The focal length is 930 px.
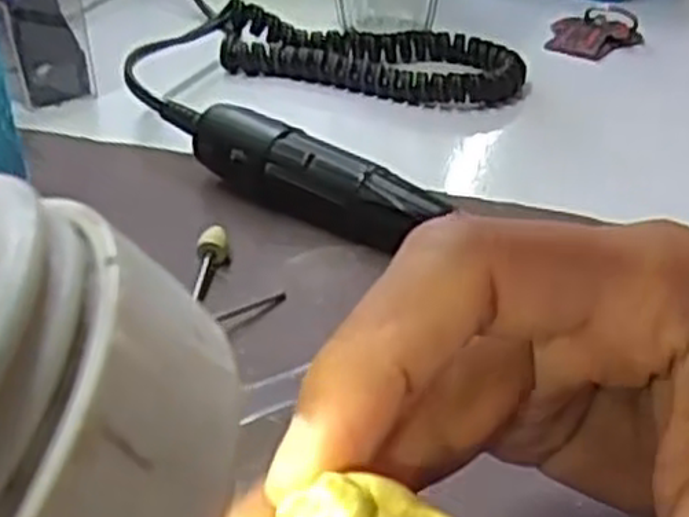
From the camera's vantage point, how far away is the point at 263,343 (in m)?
0.287

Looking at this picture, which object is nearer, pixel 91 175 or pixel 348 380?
pixel 348 380

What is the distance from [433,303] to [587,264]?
1.12 inches

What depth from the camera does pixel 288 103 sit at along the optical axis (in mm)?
468

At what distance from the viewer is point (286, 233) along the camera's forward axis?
0.345 metres

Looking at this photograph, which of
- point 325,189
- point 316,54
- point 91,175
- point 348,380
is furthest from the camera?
point 316,54

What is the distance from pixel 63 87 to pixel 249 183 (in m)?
0.131

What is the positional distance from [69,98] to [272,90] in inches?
3.56

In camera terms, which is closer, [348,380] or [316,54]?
[348,380]

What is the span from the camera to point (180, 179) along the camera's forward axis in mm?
376

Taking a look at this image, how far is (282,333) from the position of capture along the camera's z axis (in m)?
0.291

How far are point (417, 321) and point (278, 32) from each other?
0.376 meters

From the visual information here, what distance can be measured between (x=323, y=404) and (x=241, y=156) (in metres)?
0.230

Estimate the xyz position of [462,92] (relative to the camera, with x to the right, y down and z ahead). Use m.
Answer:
(0.057, -0.077, 0.445)

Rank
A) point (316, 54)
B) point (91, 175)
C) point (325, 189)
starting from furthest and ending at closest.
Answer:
point (316, 54) → point (91, 175) → point (325, 189)

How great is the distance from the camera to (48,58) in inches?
17.46

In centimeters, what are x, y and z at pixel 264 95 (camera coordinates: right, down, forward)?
(-3.6, -7.6, 46.7)

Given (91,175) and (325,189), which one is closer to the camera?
(325,189)

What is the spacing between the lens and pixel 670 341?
0.484 feet

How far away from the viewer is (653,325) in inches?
5.77

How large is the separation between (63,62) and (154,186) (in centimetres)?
10.3

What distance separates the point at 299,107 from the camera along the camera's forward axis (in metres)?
0.468

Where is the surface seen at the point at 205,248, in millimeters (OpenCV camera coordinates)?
(-45, -2, 321)
